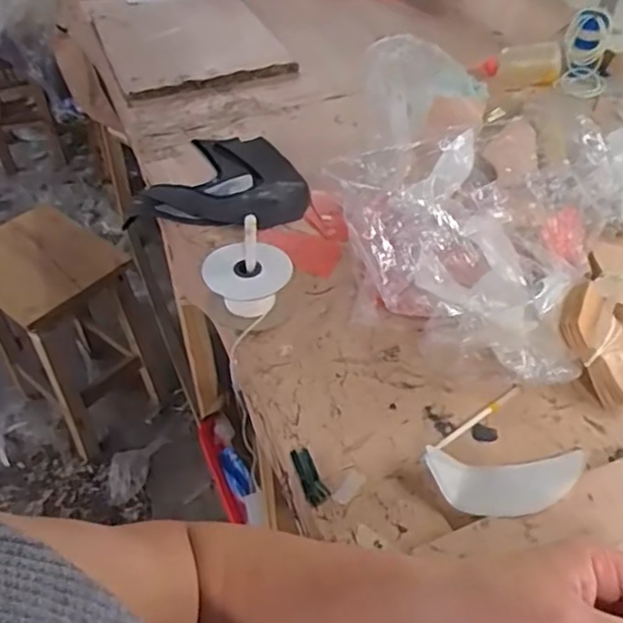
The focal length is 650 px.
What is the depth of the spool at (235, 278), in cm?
69.0
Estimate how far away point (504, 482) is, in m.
0.523
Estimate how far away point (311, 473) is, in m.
0.550
